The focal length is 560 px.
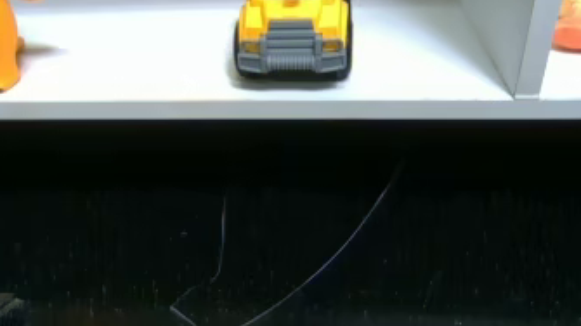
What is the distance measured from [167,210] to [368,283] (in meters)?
0.142

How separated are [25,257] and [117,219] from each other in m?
0.059

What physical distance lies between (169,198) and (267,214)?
0.071m

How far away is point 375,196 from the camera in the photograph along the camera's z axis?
374mm

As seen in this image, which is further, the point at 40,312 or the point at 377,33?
the point at 377,33

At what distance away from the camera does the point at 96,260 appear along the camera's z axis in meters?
0.330

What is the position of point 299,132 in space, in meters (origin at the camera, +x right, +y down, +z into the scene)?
(0.006, -0.024, 0.447)

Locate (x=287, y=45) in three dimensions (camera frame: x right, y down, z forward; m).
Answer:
(-0.002, -0.058, 0.279)

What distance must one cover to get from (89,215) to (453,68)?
24.5 cm

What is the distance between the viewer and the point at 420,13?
0.394m

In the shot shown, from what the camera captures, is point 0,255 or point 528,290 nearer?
point 528,290

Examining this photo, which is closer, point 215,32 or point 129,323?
point 129,323

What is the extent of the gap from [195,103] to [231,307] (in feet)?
0.362

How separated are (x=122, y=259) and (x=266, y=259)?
86 millimetres

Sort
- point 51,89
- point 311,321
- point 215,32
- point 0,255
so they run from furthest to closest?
point 215,32 > point 0,255 > point 51,89 > point 311,321

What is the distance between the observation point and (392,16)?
1.277ft

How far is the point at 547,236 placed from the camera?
0.338 metres

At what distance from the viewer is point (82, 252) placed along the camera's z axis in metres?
0.337

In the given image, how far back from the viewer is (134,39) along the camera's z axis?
36.9 cm

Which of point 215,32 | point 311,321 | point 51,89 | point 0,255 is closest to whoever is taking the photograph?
point 311,321

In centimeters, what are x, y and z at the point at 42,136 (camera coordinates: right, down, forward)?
(-20.5, -2.2, 45.5)

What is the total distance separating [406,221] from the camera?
0.352 meters

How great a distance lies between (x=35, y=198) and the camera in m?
0.383
